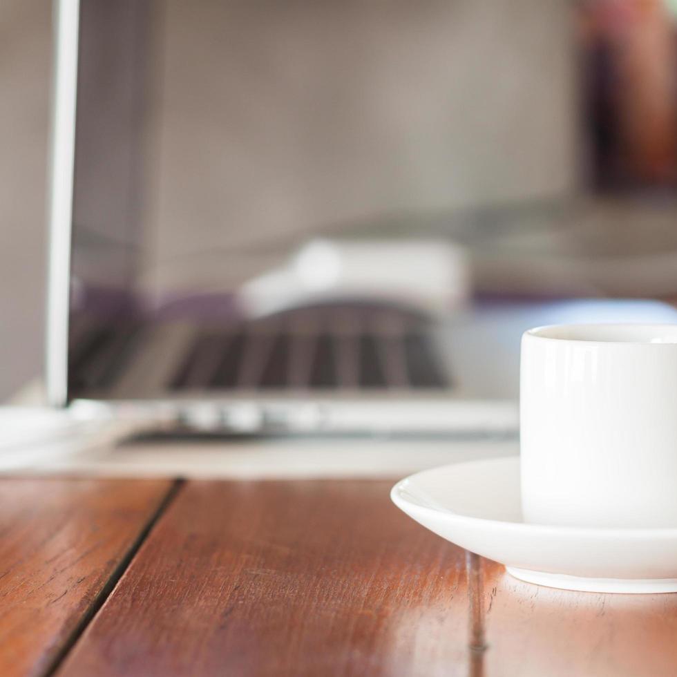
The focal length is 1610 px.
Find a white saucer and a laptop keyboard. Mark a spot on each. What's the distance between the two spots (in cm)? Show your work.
White saucer: pixel (618, 553), depth ~ 39.3 cm
Laptop keyboard: pixel (313, 352), depth ~ 75.0 cm
Difference in the image plane ~ 12.6 cm
Depth difference = 75.0 - 39.3 = 35.7 cm
Total distance = sqrt(difference in the image plane**2 + depth difference**2) = sqrt(12.6**2 + 35.7**2) = 37.9 cm
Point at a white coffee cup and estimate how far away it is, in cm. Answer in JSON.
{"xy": [643, 422], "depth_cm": 41.5}
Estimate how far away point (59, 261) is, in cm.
58.4
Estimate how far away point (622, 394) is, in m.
0.41
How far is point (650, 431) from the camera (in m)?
0.41
